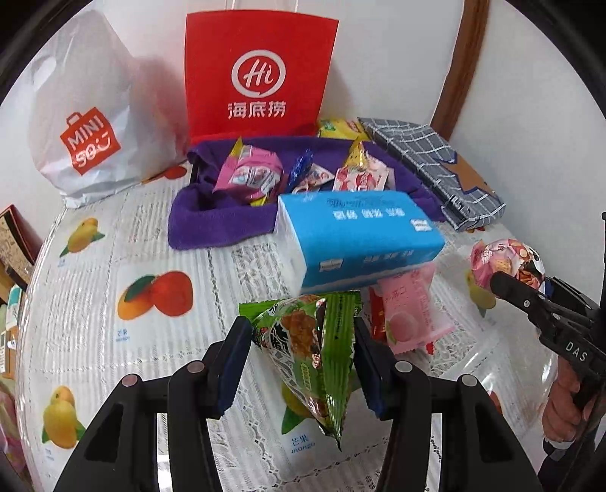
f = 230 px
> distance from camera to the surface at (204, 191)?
247 millimetres.
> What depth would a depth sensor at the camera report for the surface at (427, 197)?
300 millimetres.
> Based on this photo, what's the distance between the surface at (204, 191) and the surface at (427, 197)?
306 millimetres.
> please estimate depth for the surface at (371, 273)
201 millimetres.
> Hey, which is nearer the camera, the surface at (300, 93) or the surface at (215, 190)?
The surface at (215, 190).
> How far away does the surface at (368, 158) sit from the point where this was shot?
333 millimetres.
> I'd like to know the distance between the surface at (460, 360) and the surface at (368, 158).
311 millimetres.
